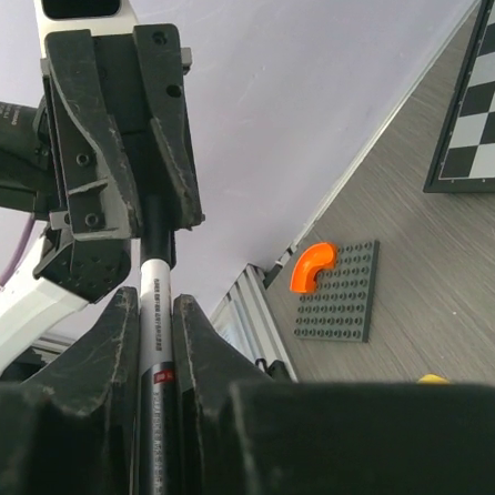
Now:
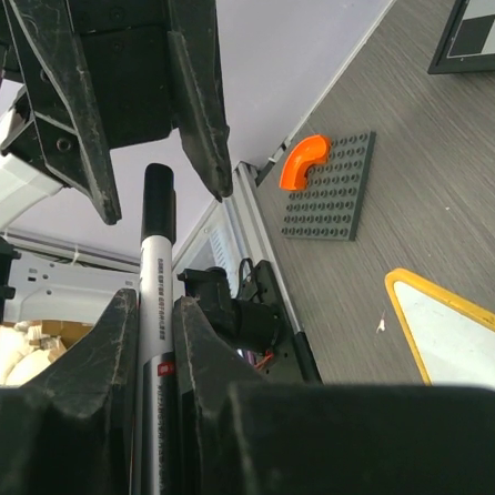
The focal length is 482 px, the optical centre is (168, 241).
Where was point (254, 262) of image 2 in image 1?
[268, 362]
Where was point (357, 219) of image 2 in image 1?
[369, 321]
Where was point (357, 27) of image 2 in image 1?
[352, 146]
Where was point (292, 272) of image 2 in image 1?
[307, 372]
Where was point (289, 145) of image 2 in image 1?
[295, 251]
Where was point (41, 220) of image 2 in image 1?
[55, 319]
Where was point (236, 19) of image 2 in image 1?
[245, 140]
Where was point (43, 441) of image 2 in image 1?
on the gripper
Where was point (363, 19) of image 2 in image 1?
[357, 140]
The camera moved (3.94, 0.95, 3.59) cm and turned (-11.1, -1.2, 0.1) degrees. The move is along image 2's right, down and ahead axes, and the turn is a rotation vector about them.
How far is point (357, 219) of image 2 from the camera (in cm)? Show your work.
Same point in image 1: (369, 321)
Lens distortion: small
Without the rotation = (369, 321) rotated by (11.1, 1.2, -0.1) degrees = (378, 227)
Disparity in x = 378 - 357 = 21 px
Pixels from centre = 378 - 168 = 210 px
Depth = (focal length * move right - pixels from centre * move ahead) / disparity = (482 * 3.94 - 210 * 3.59) / 21 = (1899.08 - 753.9) / 21 = 1145.18 / 21 = 54.5 cm
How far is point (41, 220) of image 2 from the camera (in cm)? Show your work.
Same point in image 1: (55, 319)
Lens distortion: small
Without the rotation = (55, 319) rotated by (11.1, 1.2, -0.1) degrees = (67, 225)
Disparity in x = 67 - 41 = 26 px
Pixels from centre = 67 - 168 = -101 px
Depth = (focal length * move right - pixels from centre * move ahead) / disparity = (482 * 3.94 - (-101) * 3.59) / 26 = (1899.08 - (-362.59)) / 26 = 2261.67 / 26 = 87.0 cm
